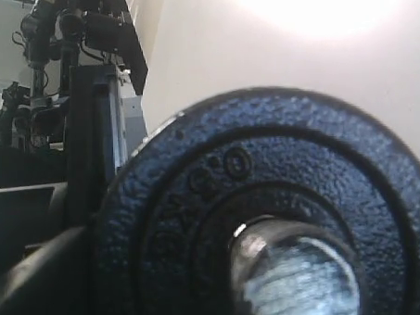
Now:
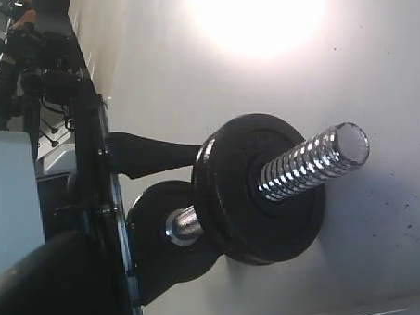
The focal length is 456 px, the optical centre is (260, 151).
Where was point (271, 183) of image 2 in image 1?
moved
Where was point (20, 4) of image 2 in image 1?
out of view
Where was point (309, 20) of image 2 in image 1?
out of view
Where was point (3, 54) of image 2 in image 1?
out of view
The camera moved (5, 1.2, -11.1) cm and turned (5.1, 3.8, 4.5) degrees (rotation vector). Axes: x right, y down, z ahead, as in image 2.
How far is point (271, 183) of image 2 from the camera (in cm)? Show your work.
Same point in image 1: it moved, so can't triangulate
Estimated depth ≈ 23.5 cm
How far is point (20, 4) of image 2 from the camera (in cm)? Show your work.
Same point in image 1: out of view, so can't triangulate
Estimated depth ≈ 174.6 cm
